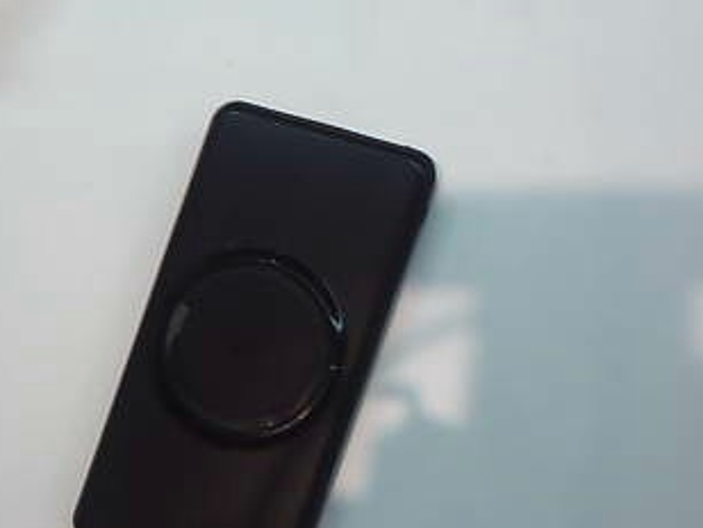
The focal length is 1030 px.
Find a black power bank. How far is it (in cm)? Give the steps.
Location: (301, 215)
Endpoints: (145, 316), (359, 391)
Size in pixels = √((359 − 145)² + (391 − 316)²) = 227 px
Actual size ≈ 6.7 cm
Distance from the camera = focal length × actual size / size in pixels = 1030 × 6.7 / 227 = 30.4 cm
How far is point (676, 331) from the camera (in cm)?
28.7
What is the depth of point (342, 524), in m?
0.306
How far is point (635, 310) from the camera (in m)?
0.291
